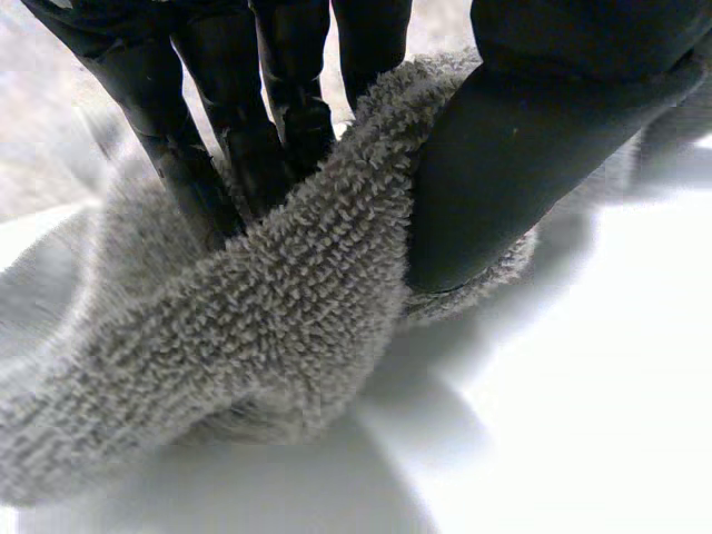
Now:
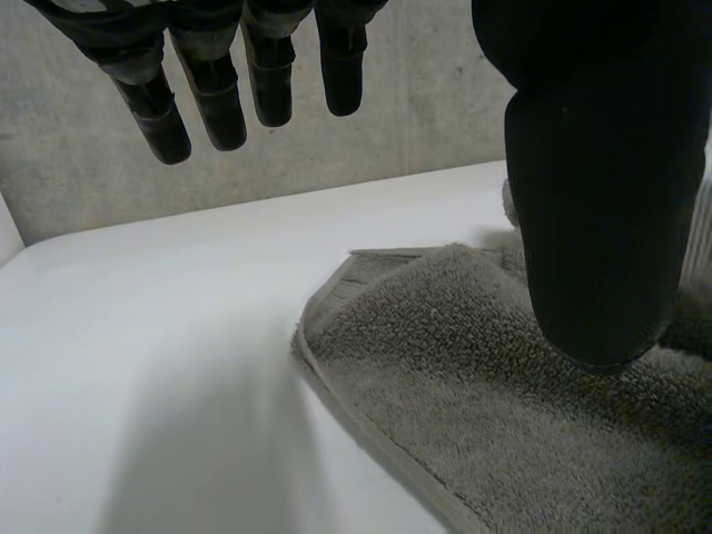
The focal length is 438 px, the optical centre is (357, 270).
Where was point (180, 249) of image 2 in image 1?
out of view
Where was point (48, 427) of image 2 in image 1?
out of view
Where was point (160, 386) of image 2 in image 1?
out of view
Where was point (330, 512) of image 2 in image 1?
out of view
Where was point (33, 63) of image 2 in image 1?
out of view
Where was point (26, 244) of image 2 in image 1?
out of view
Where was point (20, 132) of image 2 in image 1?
out of view
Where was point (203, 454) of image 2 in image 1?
out of view
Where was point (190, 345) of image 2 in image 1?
out of view
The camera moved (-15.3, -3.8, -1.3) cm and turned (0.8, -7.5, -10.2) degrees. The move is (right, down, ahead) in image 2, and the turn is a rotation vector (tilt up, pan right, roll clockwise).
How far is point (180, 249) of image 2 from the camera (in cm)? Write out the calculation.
In image 1: out of view, so can't triangulate
Depth by eye ≈ 48.7 cm
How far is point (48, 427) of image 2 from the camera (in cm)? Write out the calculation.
In image 1: out of view, so can't triangulate
Depth by eye ≈ 23.2 cm
